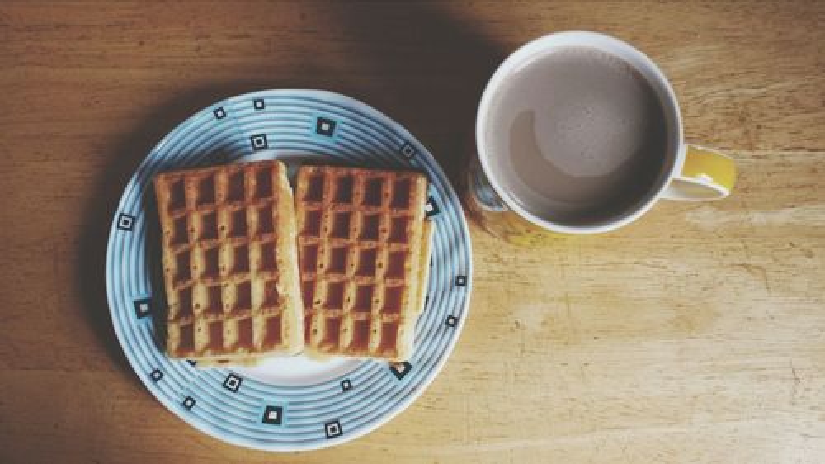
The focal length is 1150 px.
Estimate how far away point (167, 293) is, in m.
0.569
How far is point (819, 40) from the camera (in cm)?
60.7
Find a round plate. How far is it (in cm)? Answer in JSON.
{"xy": [294, 380], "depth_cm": 57.7}
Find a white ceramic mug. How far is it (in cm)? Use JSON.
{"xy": [677, 154], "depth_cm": 52.0}
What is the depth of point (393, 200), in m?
0.575
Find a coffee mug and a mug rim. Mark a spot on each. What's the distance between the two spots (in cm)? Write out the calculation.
Coffee mug: at (583, 141), depth ≈ 53.7 cm
Mug rim: at (622, 55), depth ≈ 53.6 cm
Difference across the image ≈ 4.4 cm
Depth difference = 53.7 − 53.6 = 0.1 cm
Total distance = √(difference across the image² + depth difference²) = √(4.4² + 0.1²) = 4.4 cm
